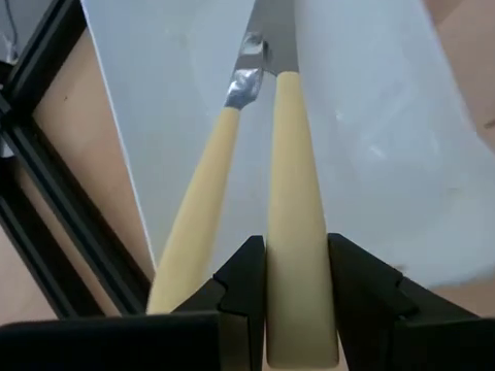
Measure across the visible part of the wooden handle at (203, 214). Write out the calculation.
Actual span ≈ 1.6 cm
Edge pixels: (180, 208), (219, 218)
Span in the image = √((219 - 180)² + (218 - 208)²) = 40 px
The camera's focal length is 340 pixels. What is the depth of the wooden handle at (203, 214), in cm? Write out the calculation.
Depth = focal length × actual span / span in the image = 340 × 1.6 / 40 = 13.6 cm
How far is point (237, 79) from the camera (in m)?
0.16
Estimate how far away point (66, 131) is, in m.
0.28
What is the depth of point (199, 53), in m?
0.22
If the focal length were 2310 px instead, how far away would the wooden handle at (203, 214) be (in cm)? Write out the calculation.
Depth = focal length × actual span / span in the image = 2310 × 1.6 / 40 = 92.4 cm
